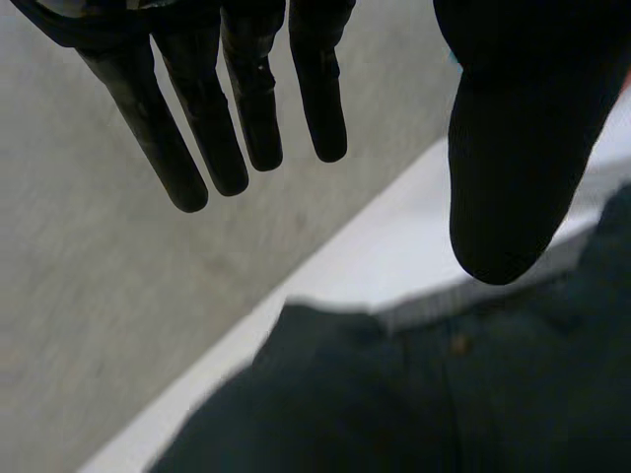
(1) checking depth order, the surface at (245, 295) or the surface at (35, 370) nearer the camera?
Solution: the surface at (35, 370)
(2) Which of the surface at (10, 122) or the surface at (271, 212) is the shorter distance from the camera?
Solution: the surface at (10, 122)
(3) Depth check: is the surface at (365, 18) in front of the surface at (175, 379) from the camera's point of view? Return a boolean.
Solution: false
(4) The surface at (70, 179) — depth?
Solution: about 0.593 m
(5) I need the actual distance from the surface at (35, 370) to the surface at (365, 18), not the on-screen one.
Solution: about 0.929 m
